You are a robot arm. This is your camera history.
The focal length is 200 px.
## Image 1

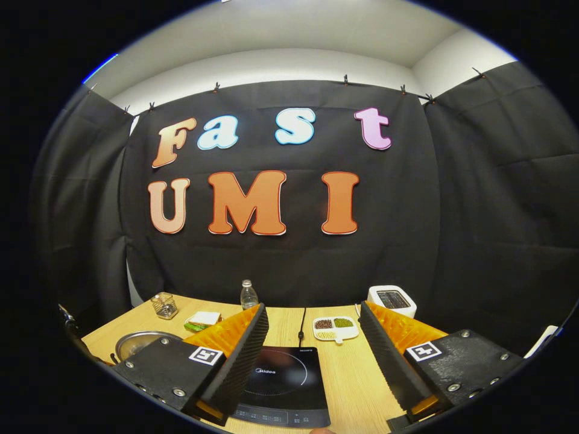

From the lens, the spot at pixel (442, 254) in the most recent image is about 74.2 cm away.
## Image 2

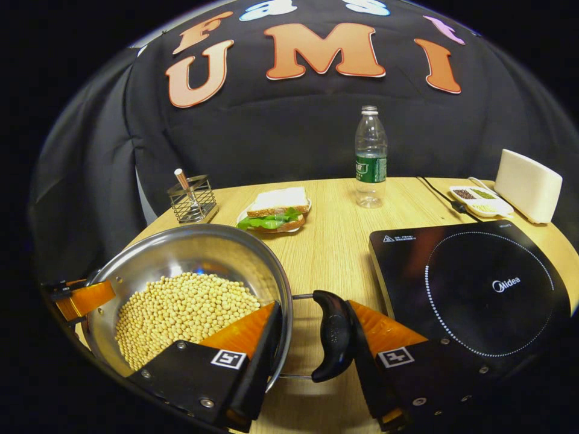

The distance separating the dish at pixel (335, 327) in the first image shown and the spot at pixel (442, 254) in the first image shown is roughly 69.7 cm.
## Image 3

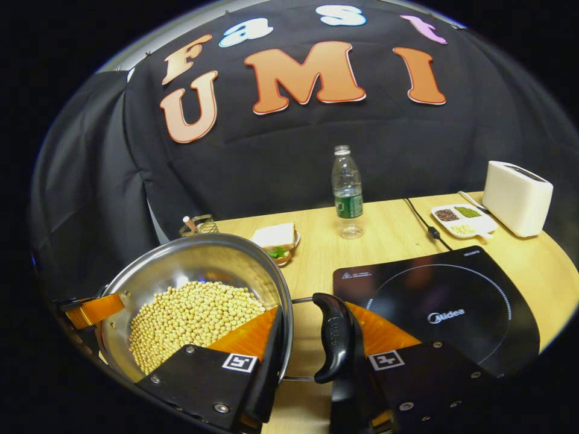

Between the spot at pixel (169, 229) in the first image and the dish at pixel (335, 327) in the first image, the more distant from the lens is the spot at pixel (169, 229) in the first image.
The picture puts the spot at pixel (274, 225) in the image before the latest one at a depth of 31.5 cm.
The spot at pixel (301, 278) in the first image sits 82.9 cm from the camera.
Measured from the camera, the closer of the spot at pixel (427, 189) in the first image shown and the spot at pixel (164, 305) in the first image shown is the spot at pixel (164, 305) in the first image shown.
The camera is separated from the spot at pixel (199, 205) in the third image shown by 74.9 cm.
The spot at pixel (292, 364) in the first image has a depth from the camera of 36.2 cm.
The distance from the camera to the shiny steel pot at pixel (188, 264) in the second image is 24.2 cm.
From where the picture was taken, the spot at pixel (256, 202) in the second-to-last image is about 37.7 cm away.
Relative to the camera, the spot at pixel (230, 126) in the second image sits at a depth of 53.1 cm.
